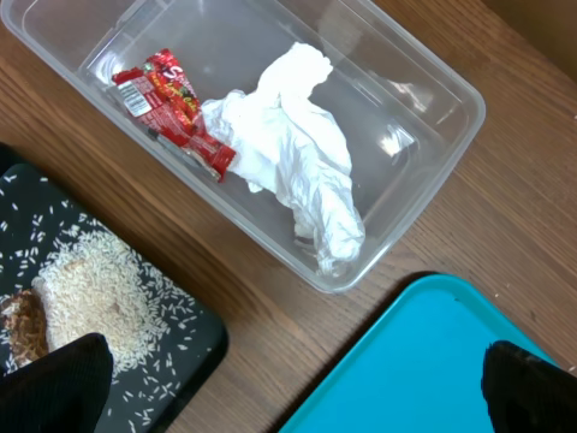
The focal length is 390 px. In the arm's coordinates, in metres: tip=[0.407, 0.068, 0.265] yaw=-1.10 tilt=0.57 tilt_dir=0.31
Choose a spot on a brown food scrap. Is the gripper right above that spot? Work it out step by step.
Brown food scrap: pixel (22, 308)
Spot straight below the gripper: (268, 285)
Gap right in the image ~ -0.209 m
Gap up in the image ~ -0.020 m
Image right, in the arm's axes = (cos(yaw), sin(yaw)) = (cos(-1.10), sin(-1.10)) = (0.454, -0.891)
Image up, in the arm's axes = (-sin(yaw), cos(yaw)) = (0.891, 0.454)
Move = gap right * image right + gap up * image up = -0.209 * (0.454, -0.891) + (-0.020) * (0.891, 0.454) = (-0.113, 0.177) m
Target = tip + move = (0.407, 0.068) + (-0.113, 0.177) = (0.294, 0.245) m
Length of the move = sqrt((-0.113)**2 + 0.177**2) = 0.210 m
Lined up (within 0.02 m)? 0.210 >= 0.02, so no
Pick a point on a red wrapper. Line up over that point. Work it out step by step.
Red wrapper: pixel (155, 89)
Spot straight below the gripper: (268, 285)
Gap right in the image ~ -0.106 m
Gap up in the image ~ 0.174 m
Image right, in the arm's axes = (cos(yaw), sin(yaw)) = (cos(-1.10), sin(-1.10)) = (0.454, -0.891)
Image up, in the arm's axes = (-sin(yaw), cos(yaw)) = (0.891, 0.454)
Move = gap right * image right + gap up * image up = -0.106 * (0.454, -0.891) + 0.174 * (0.891, 0.454) = (0.107, 0.173) m
Target = tip + move = (0.407, 0.068) + (0.107, 0.173) = (0.514, 0.241) m
Length of the move = sqrt(0.107**2 + 0.173**2) = 0.203 m
Lined up before moving (within 0.02 m)? 0.203 >= 0.02, so no
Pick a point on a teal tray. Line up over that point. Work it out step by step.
Teal tray: pixel (400, 386)
Spot straight below the gripper: (268, 285)
Gap right in the image ~ 0.125 m
Gap up in the image ~ -0.094 m
Image right, in the arm's axes = (cos(yaw), sin(yaw)) = (cos(-1.10), sin(-1.10)) = (0.454, -0.891)
Image up, in the arm's axes = (-sin(yaw), cos(yaw)) = (0.891, 0.454)
Move = gap right * image right + gap up * image up = 0.125 * (0.454, -0.891) + (-0.094) * (0.891, 0.454) = (-0.027, -0.154) m
Target = tip + move = (0.407, 0.068) + (-0.027, -0.154) = (0.380, -0.086) m
Length of the move = sqrt((-0.027)**2 + (-0.154)**2) = 0.156 m
Lined up before moving (within 0.02 m)? 0.156 >= 0.02, so no
